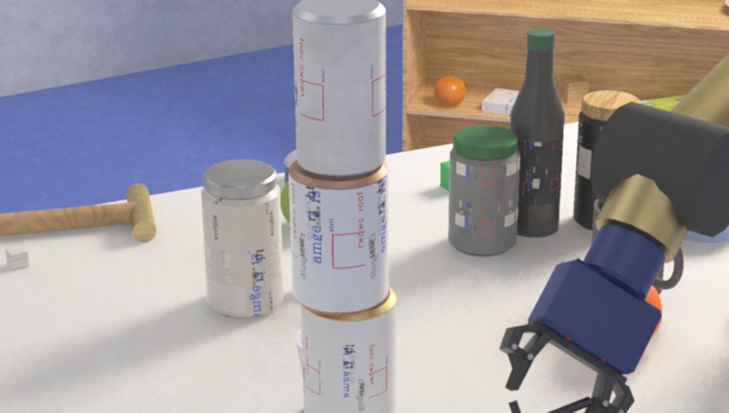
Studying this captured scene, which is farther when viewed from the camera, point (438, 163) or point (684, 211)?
point (438, 163)

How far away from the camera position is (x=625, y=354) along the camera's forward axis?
1.146 metres

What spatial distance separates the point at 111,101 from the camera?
162.97 inches

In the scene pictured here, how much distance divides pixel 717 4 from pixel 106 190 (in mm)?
1492

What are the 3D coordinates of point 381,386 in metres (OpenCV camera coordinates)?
(0.013, 0.140, 1.146)

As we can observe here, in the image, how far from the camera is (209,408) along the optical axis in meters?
1.331

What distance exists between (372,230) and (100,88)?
326.4cm

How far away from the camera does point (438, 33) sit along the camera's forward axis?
11.344 ft

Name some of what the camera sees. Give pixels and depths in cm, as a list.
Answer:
- can (350, 360): 112.6 cm
- jar (483, 190): 157.5 cm

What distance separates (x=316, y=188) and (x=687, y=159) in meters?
0.298

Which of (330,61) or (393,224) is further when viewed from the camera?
(393,224)

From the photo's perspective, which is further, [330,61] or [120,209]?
[120,209]

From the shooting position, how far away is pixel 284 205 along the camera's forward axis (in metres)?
1.652

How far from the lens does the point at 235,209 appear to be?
56.30 inches

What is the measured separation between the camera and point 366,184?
107.0 centimetres

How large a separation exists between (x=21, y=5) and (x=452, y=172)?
278.4 centimetres

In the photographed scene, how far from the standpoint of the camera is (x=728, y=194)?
118.2 centimetres

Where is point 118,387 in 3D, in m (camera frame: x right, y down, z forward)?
(-0.228, 0.168, 1.365)
